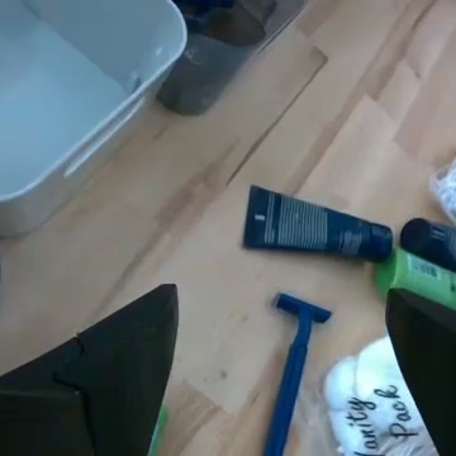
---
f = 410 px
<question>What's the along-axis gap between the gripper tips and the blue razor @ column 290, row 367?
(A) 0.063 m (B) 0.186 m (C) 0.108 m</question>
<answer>(C) 0.108 m</answer>
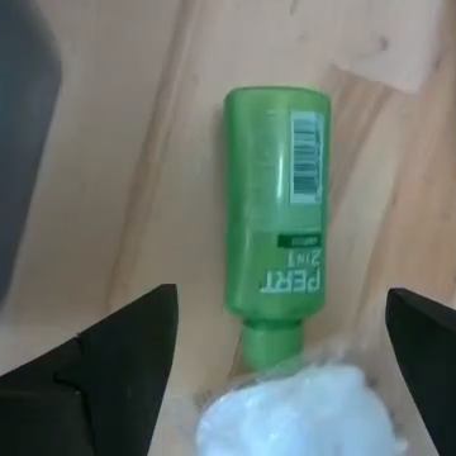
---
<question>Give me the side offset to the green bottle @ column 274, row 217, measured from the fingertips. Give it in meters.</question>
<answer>Left by 0.001 m.</answer>
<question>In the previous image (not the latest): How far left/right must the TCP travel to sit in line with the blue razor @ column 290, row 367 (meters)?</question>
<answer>Right by 0.016 m.</answer>
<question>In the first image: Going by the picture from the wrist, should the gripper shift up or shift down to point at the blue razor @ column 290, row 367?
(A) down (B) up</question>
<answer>(A) down</answer>
